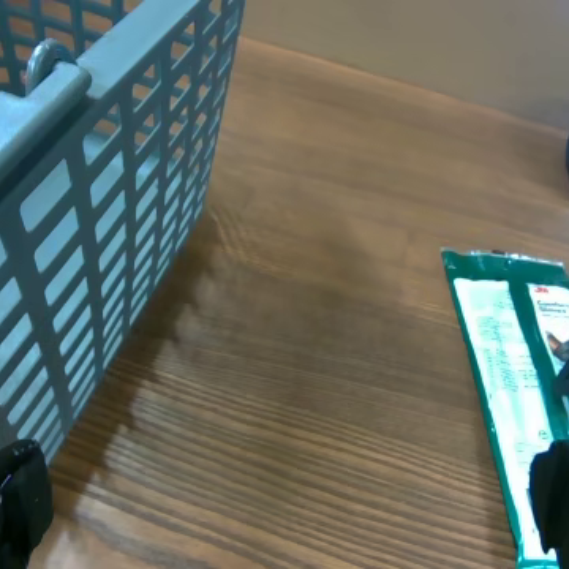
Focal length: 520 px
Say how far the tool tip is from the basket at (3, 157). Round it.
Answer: 4 inches
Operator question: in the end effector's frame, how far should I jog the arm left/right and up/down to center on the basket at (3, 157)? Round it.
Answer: left by 3 inches; up by 2 inches
